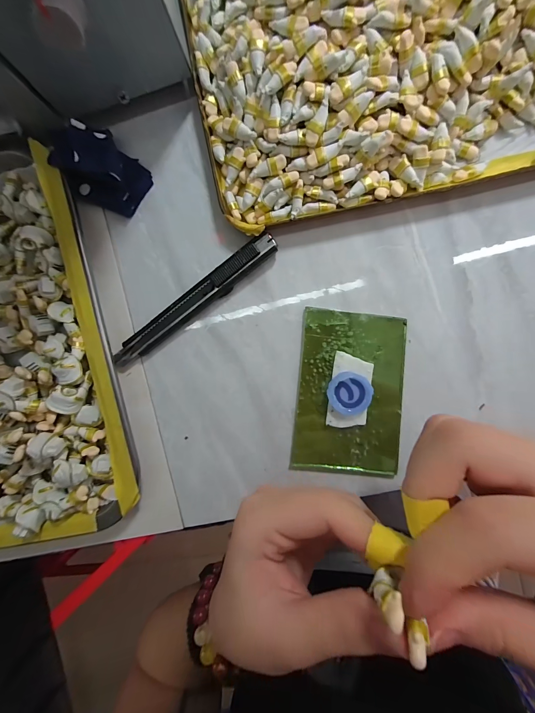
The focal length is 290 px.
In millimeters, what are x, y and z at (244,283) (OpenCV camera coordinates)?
(-15, -49, 196)

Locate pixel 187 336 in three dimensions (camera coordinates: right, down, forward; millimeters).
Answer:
(-55, -14, 200)

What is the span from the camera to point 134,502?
0.190 m

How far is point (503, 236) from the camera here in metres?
0.178

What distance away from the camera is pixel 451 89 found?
0.160 m

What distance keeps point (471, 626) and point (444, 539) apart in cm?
3.2

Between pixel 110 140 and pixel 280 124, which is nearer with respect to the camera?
pixel 280 124

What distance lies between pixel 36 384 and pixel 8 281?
0.232 ft

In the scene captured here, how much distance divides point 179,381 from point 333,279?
12.7 centimetres

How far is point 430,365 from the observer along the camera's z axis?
18.5 cm

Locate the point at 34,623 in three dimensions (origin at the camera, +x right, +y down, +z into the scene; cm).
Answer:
(-40.9, 46.9, 50.6)

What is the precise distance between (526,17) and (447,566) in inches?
10.19

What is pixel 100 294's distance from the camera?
0.655 feet

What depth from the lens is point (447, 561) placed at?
8.8 cm

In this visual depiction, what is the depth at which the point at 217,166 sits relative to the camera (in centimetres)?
18.3

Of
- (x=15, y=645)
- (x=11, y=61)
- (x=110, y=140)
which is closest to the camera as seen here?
(x=11, y=61)

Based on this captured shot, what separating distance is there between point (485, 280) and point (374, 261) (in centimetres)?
6.9

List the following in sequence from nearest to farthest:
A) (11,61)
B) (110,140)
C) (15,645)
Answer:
(11,61) → (110,140) → (15,645)

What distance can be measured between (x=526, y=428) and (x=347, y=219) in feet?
0.565

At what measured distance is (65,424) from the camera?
194mm

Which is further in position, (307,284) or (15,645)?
(15,645)

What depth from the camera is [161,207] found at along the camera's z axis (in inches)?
7.77
